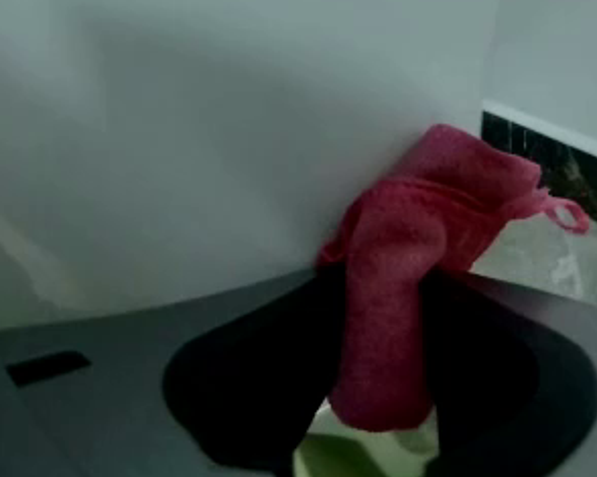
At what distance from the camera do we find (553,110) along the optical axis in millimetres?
205

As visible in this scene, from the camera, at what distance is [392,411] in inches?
4.11

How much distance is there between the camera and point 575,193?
0.24 meters

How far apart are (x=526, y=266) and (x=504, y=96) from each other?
188 millimetres

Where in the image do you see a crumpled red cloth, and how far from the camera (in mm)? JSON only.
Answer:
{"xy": [419, 222], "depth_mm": 96}

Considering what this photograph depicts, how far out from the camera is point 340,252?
0.12 meters

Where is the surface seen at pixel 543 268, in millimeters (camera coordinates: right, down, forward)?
(243, 49, 262)

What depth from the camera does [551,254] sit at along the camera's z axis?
26.3 cm

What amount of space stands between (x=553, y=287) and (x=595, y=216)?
9.6cm

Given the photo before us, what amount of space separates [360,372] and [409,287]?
3.4 centimetres

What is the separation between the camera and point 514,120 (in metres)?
0.26

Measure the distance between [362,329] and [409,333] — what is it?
15mm

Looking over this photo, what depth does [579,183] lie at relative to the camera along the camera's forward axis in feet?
0.76

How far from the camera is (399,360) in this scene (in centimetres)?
10.1

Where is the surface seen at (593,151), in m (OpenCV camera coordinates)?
(0.267, -0.060, 0.191)
